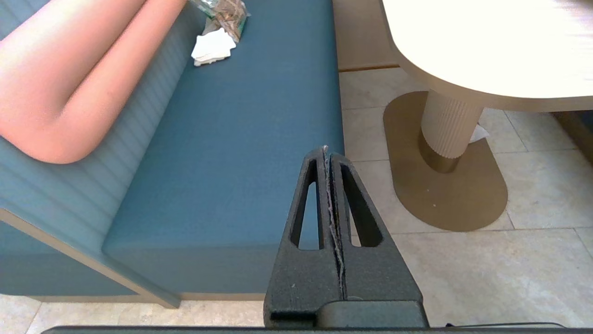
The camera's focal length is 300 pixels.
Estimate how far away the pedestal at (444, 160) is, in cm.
128.3
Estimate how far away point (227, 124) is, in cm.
82.3
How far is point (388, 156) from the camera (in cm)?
130.2
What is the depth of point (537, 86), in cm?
31.3
